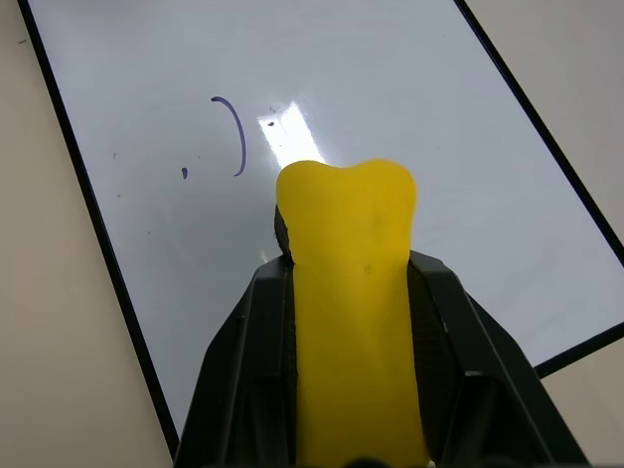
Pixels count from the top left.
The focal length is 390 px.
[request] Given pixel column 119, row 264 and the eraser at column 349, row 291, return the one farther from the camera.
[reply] pixel column 119, row 264
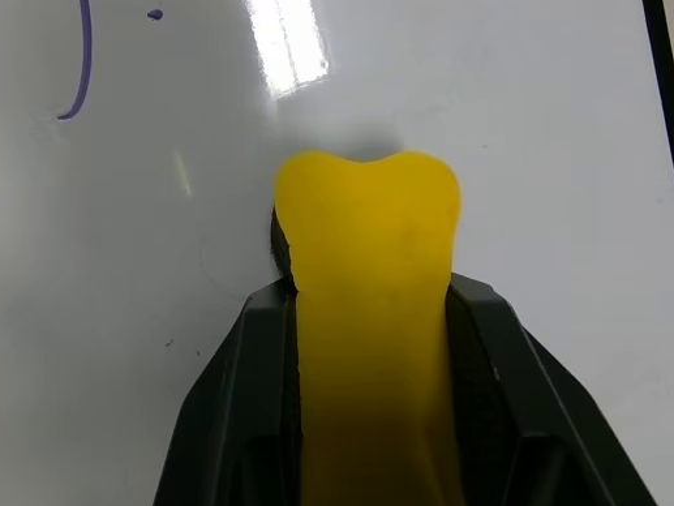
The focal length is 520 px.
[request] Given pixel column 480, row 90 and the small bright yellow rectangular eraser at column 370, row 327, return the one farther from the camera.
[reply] pixel column 480, row 90
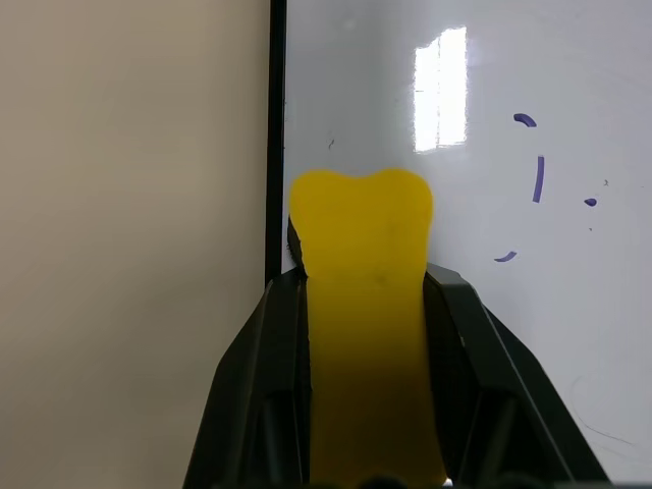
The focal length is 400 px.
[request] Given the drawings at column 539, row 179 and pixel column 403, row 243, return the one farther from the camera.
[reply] drawings at column 539, row 179
